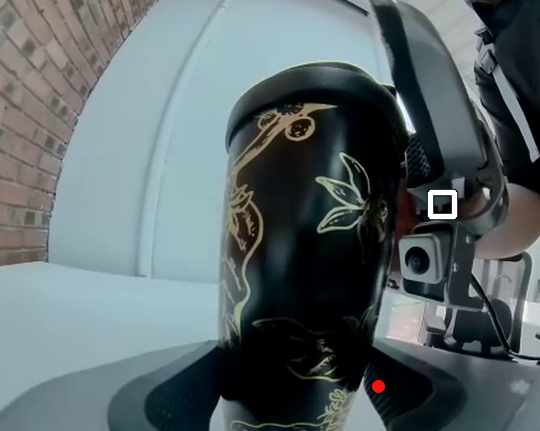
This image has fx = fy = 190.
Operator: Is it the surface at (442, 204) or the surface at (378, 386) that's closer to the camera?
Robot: surface at (378, 386)
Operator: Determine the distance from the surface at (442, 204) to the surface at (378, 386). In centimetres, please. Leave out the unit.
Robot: 11.6
